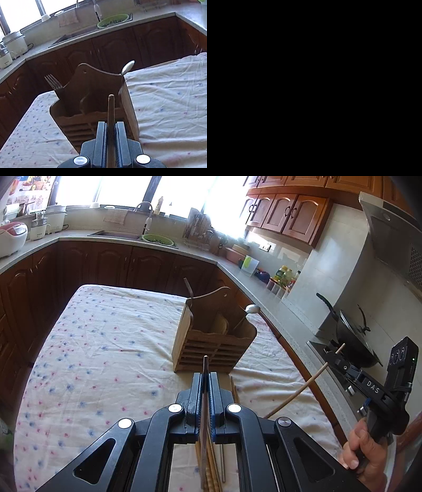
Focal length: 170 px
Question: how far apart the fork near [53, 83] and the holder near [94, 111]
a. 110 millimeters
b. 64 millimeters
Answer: a. 110 millimeters

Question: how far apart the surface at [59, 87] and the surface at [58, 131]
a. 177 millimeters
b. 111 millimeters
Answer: a. 177 millimeters

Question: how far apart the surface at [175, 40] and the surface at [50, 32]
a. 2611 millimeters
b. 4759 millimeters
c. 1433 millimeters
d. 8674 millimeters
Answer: c. 1433 millimeters

